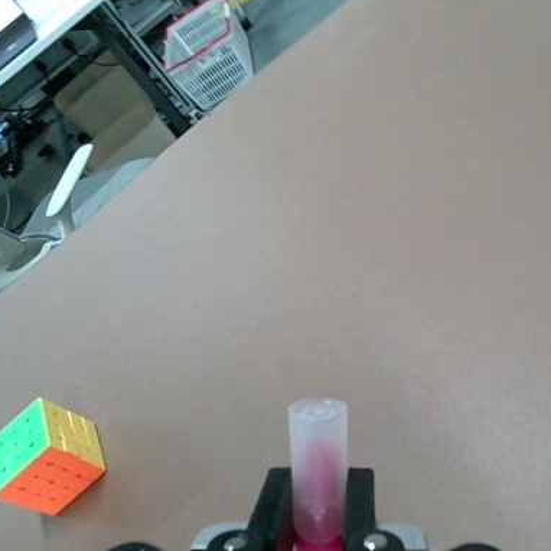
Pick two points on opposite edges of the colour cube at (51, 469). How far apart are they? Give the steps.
Actual span ≈ 8.0 cm
Edge pixels: (11, 423), (76, 497)
Span in pixels = √((76 - 11)² + (497 - 423)²) = 98 px
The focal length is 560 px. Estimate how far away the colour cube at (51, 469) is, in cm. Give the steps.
Distance = focal length · actual span / span in pixels = 560 · 8.0 / 98 = 45.7 cm
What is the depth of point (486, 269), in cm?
40.2
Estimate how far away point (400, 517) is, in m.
0.335
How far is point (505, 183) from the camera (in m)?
0.438
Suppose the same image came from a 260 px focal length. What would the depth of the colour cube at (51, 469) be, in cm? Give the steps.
Distance = focal length · actual span / span in pixels = 260 · 8.0 / 98 = 21.2 cm
